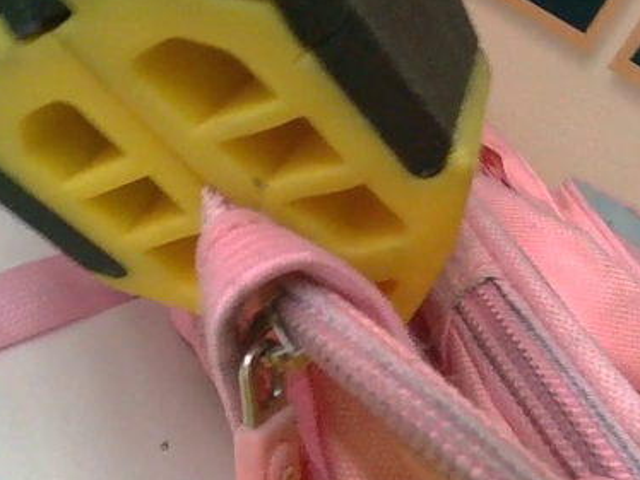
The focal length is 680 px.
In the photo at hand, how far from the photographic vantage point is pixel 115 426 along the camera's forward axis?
19.4 cm

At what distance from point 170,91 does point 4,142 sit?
2.1 cm

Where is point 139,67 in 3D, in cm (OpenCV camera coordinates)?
(-1.7, -1.6, 6.4)

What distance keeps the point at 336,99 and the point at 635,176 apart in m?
0.468

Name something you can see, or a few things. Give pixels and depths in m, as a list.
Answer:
- zip slider (259, 371): 0.075 m

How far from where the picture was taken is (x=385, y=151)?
7.0 cm

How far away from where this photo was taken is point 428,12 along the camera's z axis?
0.074 m

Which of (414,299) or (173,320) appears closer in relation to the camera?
(414,299)

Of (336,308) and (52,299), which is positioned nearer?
(336,308)

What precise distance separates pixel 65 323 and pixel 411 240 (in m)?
0.170

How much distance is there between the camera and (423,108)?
2.61 inches

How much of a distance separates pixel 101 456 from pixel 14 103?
5.54 inches

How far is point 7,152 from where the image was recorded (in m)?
0.074

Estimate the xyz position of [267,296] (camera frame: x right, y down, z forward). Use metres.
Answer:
(-0.006, 0.006, 0.074)

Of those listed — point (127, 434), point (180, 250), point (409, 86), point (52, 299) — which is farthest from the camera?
point (52, 299)

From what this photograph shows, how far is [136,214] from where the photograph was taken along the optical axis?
84 mm

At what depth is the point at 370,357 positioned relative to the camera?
70 millimetres

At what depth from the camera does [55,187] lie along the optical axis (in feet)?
0.254
